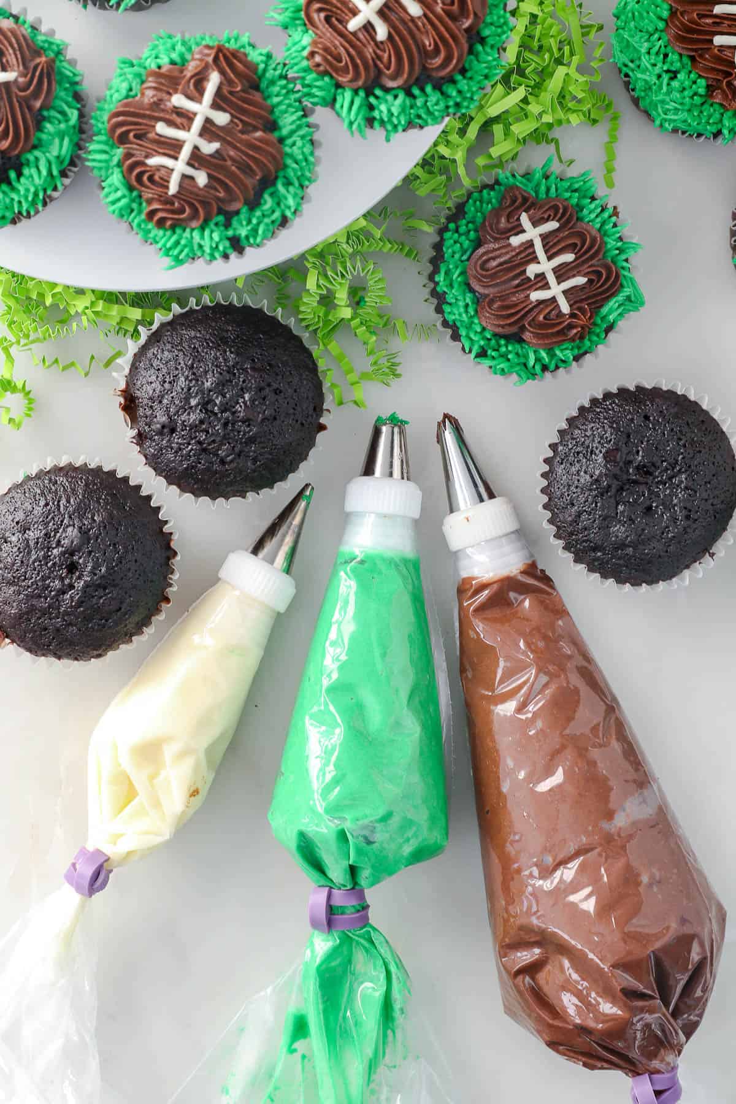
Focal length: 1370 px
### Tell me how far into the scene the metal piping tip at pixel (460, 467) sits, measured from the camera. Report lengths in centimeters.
Around 48.1cm.

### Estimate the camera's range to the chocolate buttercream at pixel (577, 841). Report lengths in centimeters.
Roughly 44.7cm.

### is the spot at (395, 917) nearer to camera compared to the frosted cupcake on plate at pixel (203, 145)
No.

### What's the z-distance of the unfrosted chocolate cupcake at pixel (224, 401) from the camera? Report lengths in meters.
Estimated at 0.453m.

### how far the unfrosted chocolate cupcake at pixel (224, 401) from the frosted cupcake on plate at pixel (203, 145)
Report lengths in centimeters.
Around 8.2cm, point to point.

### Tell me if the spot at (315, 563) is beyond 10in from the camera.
Yes.

